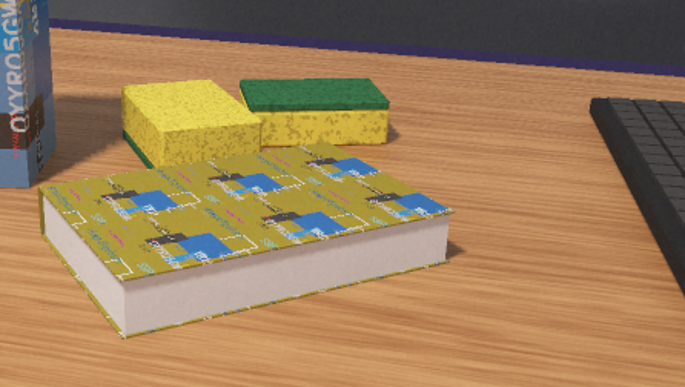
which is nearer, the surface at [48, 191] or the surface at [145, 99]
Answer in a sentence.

Between the surface at [48, 191] and the surface at [145, 99], the one that comes first in depth is the surface at [48, 191].

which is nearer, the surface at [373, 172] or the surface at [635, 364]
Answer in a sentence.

Between the surface at [373, 172] and the surface at [635, 364], the one that comes first in depth is the surface at [635, 364].

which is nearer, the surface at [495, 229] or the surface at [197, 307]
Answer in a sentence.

Between the surface at [495, 229] and the surface at [197, 307], the one that comes first in depth is the surface at [197, 307].

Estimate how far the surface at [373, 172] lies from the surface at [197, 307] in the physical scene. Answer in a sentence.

The surface at [197, 307] and the surface at [373, 172] sit about 15 cm from each other.

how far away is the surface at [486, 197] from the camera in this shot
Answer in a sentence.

The surface at [486, 197] lies at roughly 58 cm from the camera.

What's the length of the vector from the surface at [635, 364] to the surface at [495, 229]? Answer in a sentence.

The actual distance between the surface at [635, 364] and the surface at [495, 229] is close to 14 cm.

